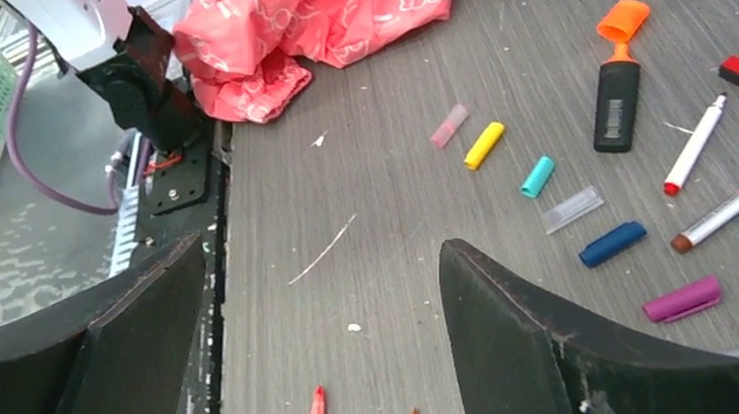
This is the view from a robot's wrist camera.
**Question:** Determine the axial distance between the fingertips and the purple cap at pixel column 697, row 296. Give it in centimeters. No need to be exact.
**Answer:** Approximately 6 cm.

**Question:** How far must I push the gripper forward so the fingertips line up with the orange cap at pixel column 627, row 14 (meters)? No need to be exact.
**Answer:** It's 0.29 m.

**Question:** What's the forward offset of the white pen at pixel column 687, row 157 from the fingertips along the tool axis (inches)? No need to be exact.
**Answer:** Roughly 6 in.

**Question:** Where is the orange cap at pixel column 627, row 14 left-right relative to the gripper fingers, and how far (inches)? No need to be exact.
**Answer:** About 9 in right, I think.

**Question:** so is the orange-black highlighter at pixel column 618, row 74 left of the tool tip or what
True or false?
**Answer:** False

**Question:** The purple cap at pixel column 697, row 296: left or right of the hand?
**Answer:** I'm going with right.

